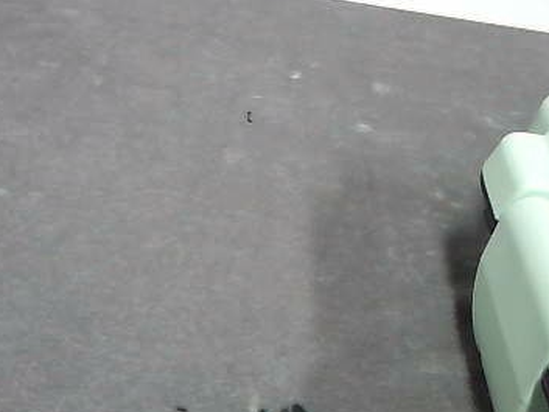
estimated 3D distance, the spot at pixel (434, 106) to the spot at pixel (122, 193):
253 millimeters
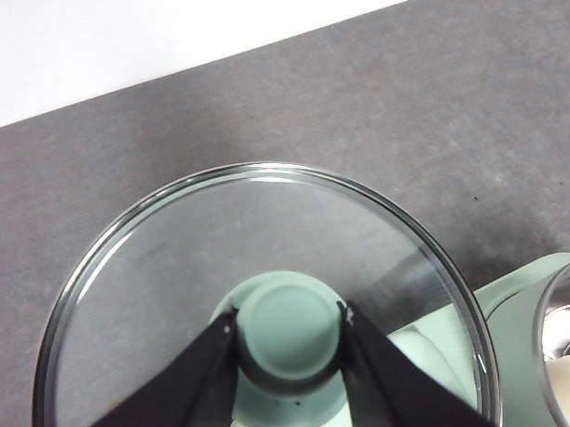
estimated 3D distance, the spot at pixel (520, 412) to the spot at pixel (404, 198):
232 millimeters
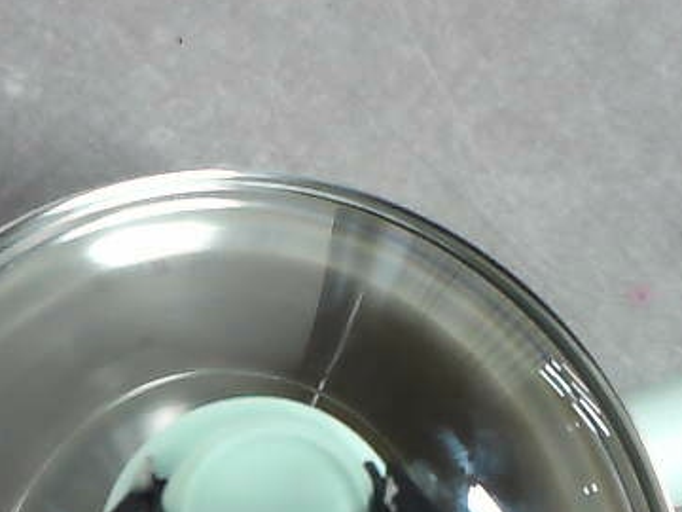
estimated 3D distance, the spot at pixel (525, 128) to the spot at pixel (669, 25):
98 millimeters
